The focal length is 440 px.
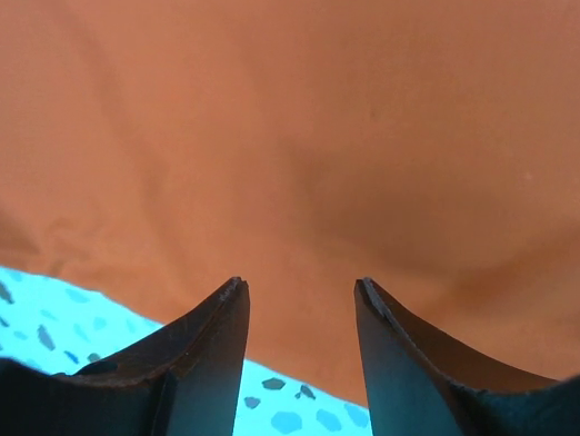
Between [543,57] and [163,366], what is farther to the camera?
[543,57]

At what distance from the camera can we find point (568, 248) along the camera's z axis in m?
0.149

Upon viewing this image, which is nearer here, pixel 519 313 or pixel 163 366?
pixel 163 366

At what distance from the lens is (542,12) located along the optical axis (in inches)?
5.00

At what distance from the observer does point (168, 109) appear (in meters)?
0.184

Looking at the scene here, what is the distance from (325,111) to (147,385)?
0.407ft

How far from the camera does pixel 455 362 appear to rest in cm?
7.6

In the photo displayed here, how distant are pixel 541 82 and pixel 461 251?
64mm

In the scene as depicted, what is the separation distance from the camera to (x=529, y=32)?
0.130 metres

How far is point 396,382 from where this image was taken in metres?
0.085

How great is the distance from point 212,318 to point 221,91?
3.97 inches

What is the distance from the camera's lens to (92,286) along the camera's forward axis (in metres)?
0.242

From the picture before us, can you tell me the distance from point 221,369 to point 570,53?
0.133 m

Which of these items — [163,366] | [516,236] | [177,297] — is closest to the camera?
[163,366]

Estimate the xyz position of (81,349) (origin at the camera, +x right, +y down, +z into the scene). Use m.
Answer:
(-0.132, 0.083, 0.276)

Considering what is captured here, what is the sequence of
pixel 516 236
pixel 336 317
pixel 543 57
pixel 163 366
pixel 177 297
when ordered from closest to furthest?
pixel 163 366, pixel 543 57, pixel 516 236, pixel 336 317, pixel 177 297

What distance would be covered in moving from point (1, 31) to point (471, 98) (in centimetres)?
19.8

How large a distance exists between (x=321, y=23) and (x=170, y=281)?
14.1 cm

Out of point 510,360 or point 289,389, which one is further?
point 289,389

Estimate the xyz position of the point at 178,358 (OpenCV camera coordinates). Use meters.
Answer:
(-0.020, 0.026, 0.079)

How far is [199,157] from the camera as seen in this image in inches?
7.40

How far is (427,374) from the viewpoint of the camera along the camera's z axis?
0.067 metres

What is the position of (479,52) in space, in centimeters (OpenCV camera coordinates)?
(6.0, -5.2, 13.7)
